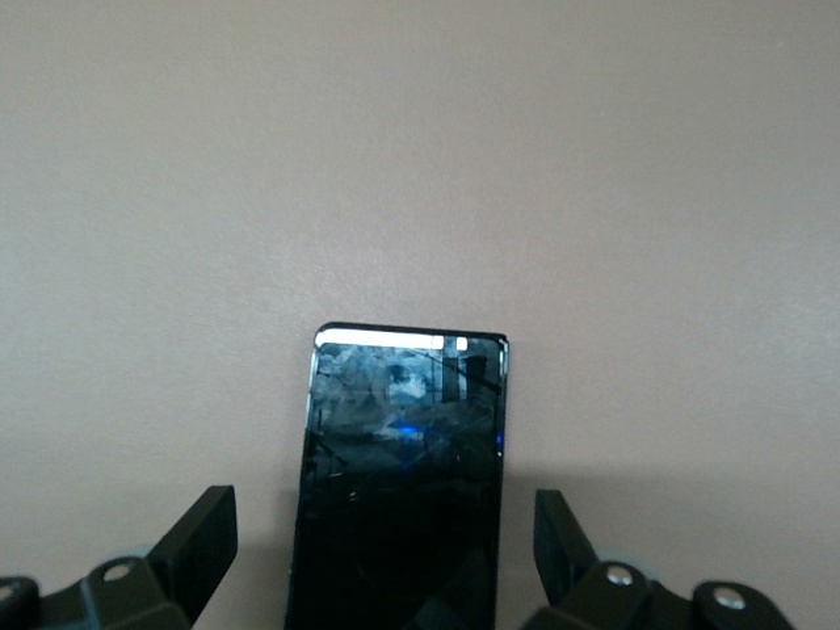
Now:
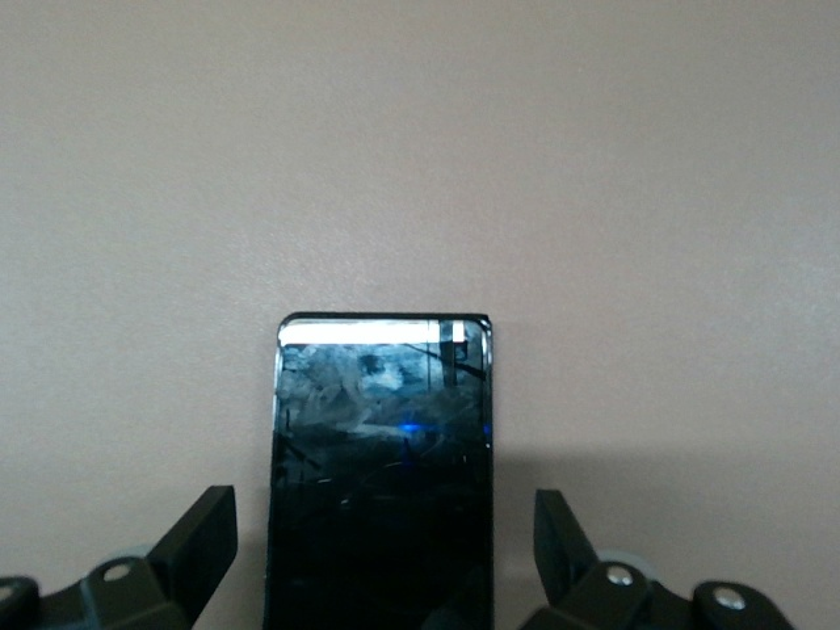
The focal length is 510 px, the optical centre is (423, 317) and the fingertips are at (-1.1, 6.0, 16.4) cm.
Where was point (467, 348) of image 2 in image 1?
[486, 364]
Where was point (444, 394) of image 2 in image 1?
[462, 404]
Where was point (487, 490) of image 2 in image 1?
[496, 494]
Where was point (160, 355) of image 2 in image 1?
[205, 352]
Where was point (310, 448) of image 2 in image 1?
[338, 446]
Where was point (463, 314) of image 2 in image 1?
[483, 333]
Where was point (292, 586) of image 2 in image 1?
[315, 569]
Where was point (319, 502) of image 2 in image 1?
[344, 495]
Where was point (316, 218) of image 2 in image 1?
[354, 236]
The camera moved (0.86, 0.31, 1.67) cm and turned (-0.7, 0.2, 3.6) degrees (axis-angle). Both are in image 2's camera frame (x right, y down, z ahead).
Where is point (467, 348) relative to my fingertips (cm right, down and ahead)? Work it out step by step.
In image 1: (486, 364)
Lens distortion: small
Corrected for the turn = (486, 364) rotated by (0.7, -0.2, -3.6) degrees = (487, 354)
Shift in x = 487 - 467 = 20 px
Pixels from centre = 487 - 423 = 64 px
Depth = (focal length * move right - pixels from centre * move ahead) / shift = (510 * 0.86 - 64 * 1.67) / 20 = (438.6 - 106.88) / 20 = 331.72 / 20 = 16.6 cm
Right of the camera = (x - centre x) * depth / focal length = (467 - 423) * 16.6 / 510 = 1.4 cm
Down from the camera = (y - centre y) * depth / focal length = (348 - 317) * 16.6 / 510 = 1.0 cm
Offset = (right, down, depth) - fingertips = (1.4, 1.0, 16.6) - (-1.1, 6.0, 16.4) = (2.5, -5.0, 0.2) cm
Would the fingertips close on that exact spot? no
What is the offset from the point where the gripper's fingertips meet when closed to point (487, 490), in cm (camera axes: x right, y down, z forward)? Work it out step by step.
In image 1: (496, 494)
Lens distortion: small
Corrected for the turn = (496, 494) rotated by (0.7, -0.2, -3.6) degrees = (505, 482)
Shift in x = 505 - 487 = 18 px
Pixels from centre = 505 - 423 = 82 px
Depth = (focal length * move right - pixels from centre * move ahead) / shift = (510 * 0.86 - 82 * 1.67) / 18 = (438.6 - 136.94) / 18 = 301.66 / 18 = 16.8 cm
Right of the camera = (x - centre x) * depth / focal length = (487 - 423) * 16.8 / 510 = 2.1 cm
Down from the camera = (y - centre y) * depth / focal length = (490 - 317) * 16.8 / 510 = 5.7 cm
Offset = (right, down, depth) - fingertips = (2.1, 5.7, 16.8) - (-1.1, 6.0, 16.4) = (3.2, -0.3, 0.4) cm
Would the fingertips close on that exact spot? maybe
